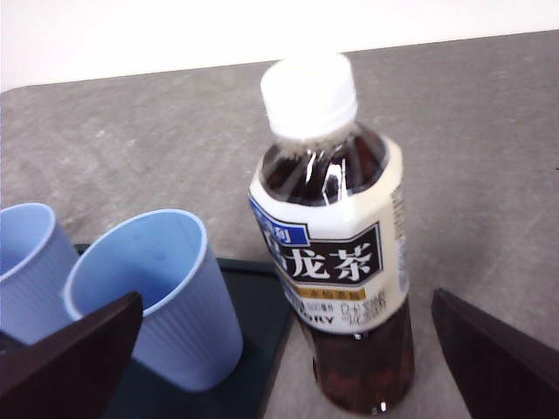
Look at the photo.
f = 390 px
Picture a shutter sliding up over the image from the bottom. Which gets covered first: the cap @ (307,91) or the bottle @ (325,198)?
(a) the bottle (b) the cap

a

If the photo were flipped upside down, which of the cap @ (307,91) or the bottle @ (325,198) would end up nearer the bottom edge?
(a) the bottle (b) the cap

b

